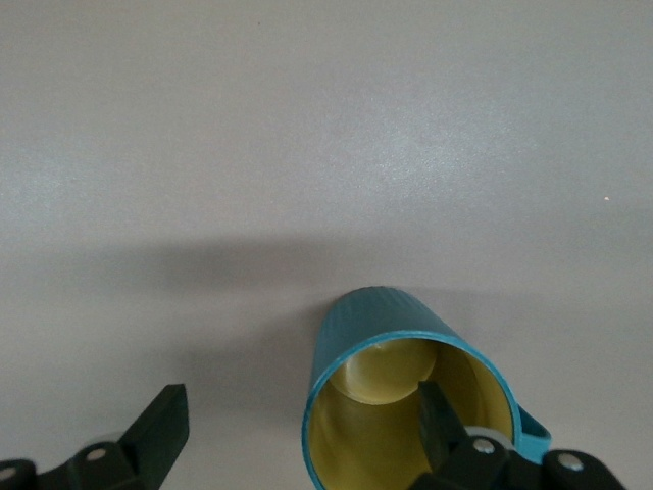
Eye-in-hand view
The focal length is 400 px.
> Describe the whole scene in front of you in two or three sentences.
A smooth, pale grey-white surface fills the view, with soft shadows and a few faint shiny patches. Near the bottom, a blue-teal mug with a yellow interior has its opening facing the camera and its handle to the right. Two black gripper fingers reach in from the bottom edge, and the right one is in front of or inside the mug's opening.
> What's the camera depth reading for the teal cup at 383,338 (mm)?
~148 millimetres.
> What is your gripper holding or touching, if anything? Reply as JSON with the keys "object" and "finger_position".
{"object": "blue-teal mug", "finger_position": "the right finger overlaps the mug's opening, but whether it is touching or gripping it is unclear"}
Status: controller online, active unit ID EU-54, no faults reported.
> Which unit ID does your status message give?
The active unit ID is EU-54.
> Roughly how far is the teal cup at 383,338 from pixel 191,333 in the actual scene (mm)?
~138 millimetres.
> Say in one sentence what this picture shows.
A blue-teal mug with a yellow inside lies on a plain pale surface, with two black gripper fingers at the bottom of the view.
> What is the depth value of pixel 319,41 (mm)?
~220 millimetres.
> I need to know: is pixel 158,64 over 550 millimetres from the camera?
No.
